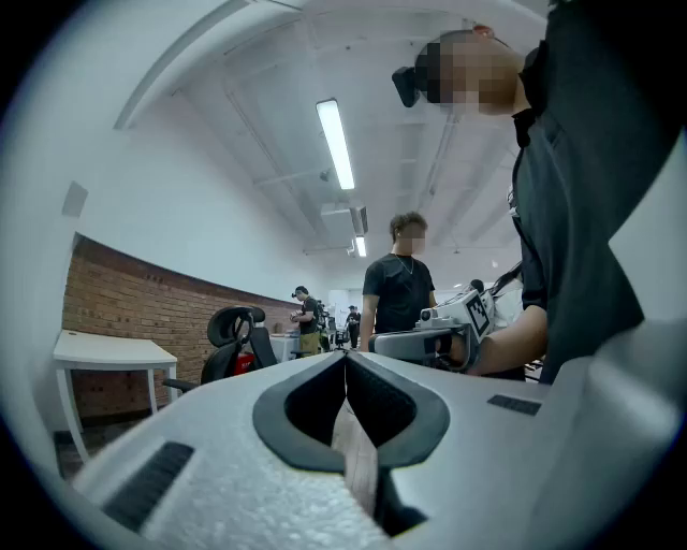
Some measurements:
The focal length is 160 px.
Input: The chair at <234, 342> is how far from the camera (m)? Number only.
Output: 0.57
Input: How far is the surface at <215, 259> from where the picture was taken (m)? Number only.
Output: 1.65
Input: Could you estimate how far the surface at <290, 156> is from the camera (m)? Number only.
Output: 2.00
